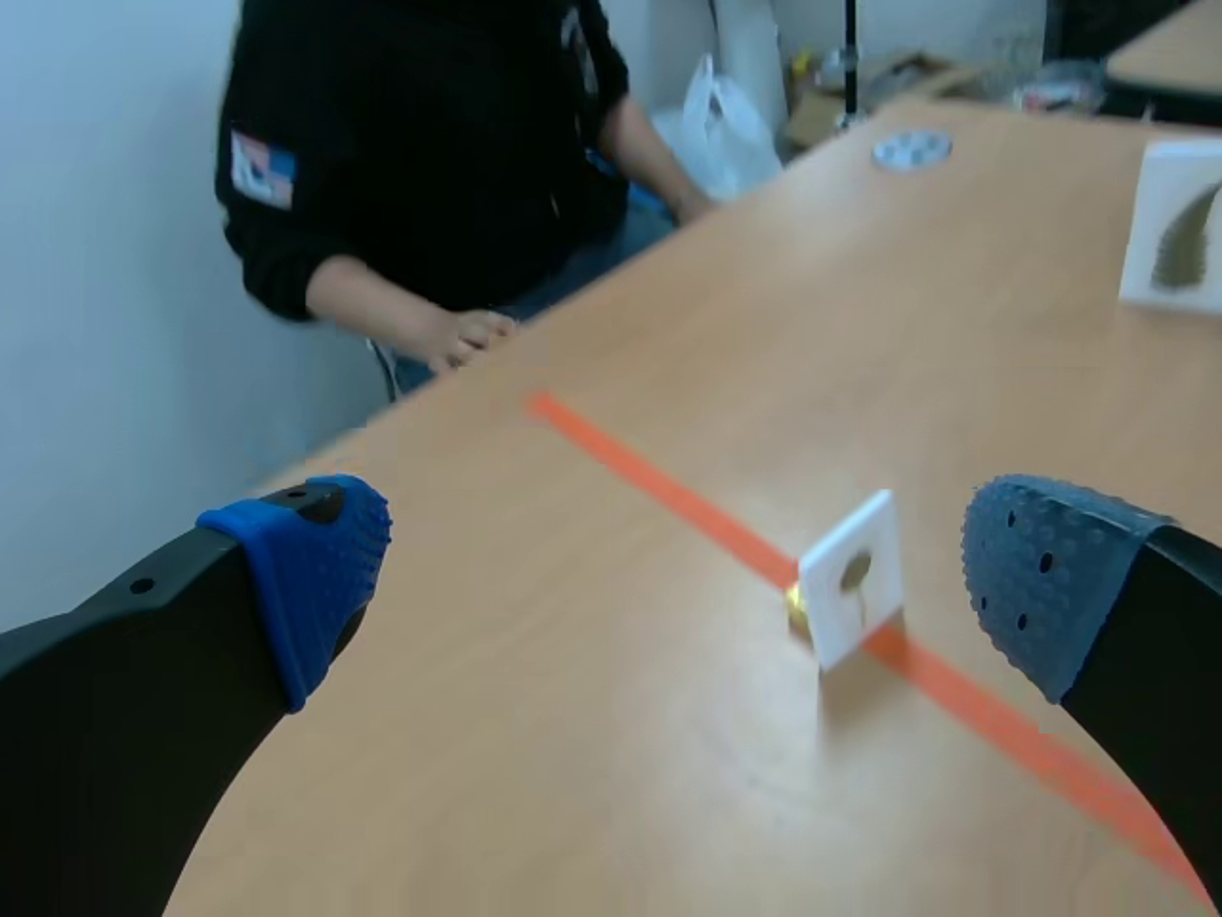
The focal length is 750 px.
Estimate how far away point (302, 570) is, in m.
0.095
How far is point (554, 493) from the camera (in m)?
0.496
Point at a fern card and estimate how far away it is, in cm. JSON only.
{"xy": [1173, 262], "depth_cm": 47.2}
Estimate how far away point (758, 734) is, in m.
0.348
